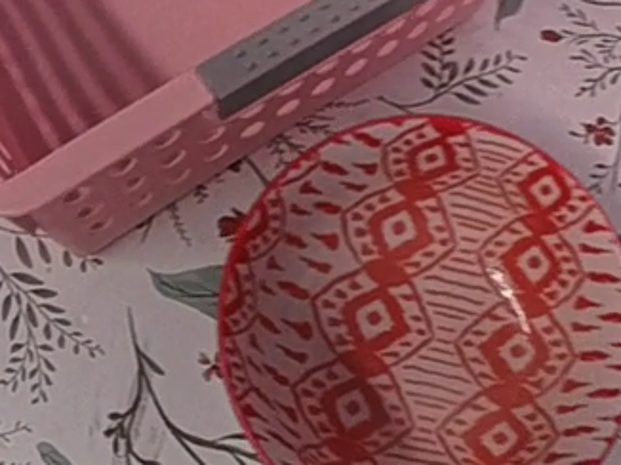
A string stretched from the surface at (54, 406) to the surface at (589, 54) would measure 10.1 in.
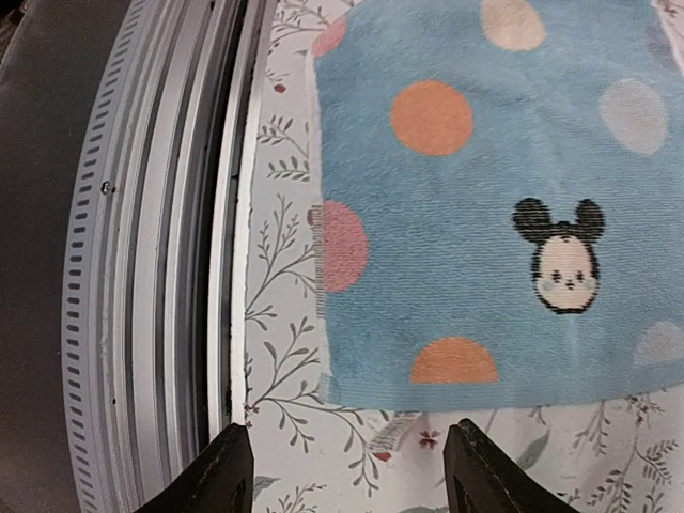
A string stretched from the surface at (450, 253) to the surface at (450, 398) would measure 2.8 in.
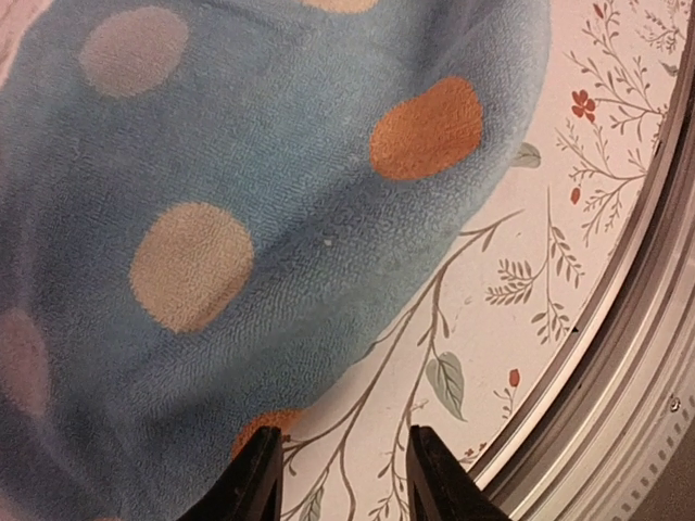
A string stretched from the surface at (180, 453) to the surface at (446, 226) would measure 5.1 in.
